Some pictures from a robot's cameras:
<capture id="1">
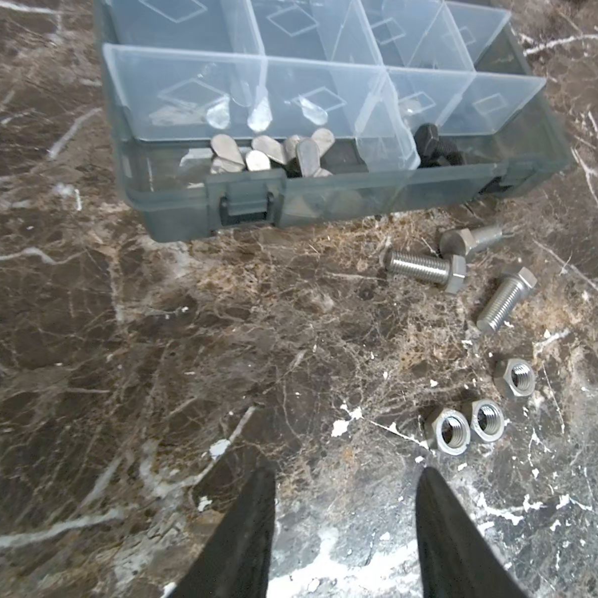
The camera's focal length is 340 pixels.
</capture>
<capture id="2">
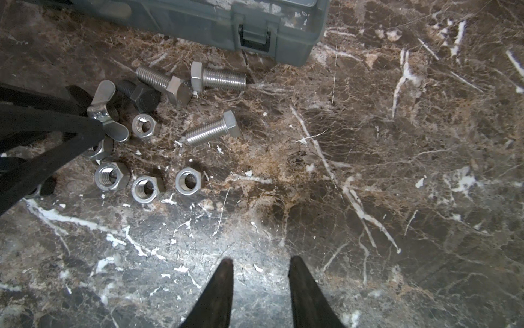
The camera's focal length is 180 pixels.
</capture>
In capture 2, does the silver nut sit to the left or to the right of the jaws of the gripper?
Left

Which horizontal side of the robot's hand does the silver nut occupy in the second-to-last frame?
Right

